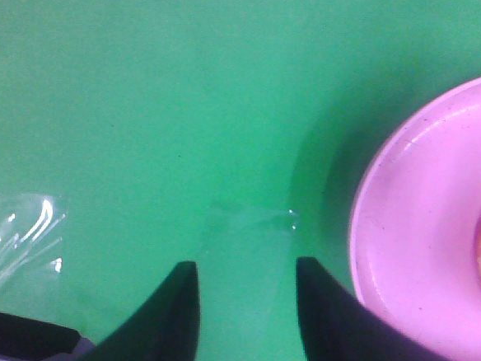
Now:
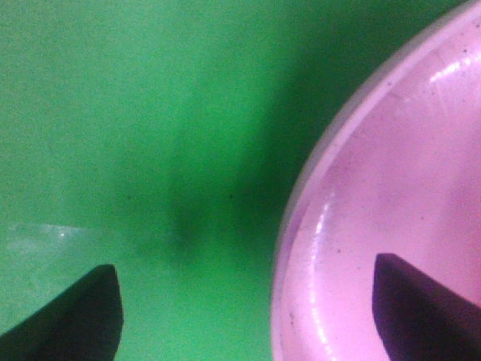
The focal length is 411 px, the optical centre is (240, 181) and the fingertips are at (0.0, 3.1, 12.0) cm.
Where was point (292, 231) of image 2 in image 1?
[358, 210]
